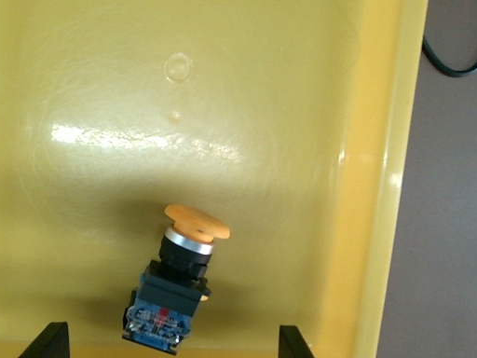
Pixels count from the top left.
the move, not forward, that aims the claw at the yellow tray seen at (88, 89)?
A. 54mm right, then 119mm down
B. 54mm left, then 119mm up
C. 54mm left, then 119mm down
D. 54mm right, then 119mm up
B
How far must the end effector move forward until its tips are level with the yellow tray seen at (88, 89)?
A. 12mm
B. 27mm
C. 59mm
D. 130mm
C
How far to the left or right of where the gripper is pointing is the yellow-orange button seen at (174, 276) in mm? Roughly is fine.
3mm left
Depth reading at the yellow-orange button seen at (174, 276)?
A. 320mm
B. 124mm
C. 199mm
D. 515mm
C
